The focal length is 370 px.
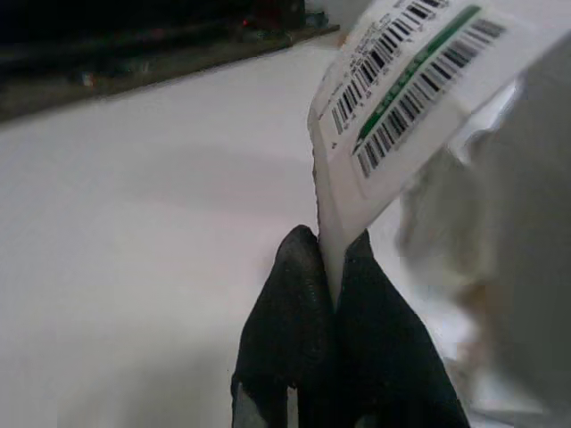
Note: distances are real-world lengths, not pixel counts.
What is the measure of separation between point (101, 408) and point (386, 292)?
0.174 metres

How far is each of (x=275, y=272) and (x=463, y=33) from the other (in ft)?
0.181

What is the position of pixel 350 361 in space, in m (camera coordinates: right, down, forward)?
(0.011, 0.024, 0.061)

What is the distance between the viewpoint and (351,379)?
6.0 centimetres

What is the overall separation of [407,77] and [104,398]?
0.646 feet

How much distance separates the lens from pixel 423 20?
7.0 centimetres

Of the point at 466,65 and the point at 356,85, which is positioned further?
the point at 356,85

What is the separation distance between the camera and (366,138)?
0.236 feet

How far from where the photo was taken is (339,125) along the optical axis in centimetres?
8.2

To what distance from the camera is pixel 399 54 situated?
0.073m

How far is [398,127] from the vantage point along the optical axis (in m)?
0.066

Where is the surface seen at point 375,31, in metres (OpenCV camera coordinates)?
(0.020, -0.042, 0.083)

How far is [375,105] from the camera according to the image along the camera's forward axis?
7.3 centimetres

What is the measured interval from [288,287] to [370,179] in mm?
25

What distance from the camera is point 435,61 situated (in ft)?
0.212

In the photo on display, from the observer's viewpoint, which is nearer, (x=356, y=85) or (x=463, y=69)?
(x=463, y=69)

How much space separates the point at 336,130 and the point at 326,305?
0.130ft

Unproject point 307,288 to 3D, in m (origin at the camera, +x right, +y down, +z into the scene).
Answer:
(0.004, 0.013, 0.066)

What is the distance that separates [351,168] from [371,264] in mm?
19

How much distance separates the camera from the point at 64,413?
174 mm
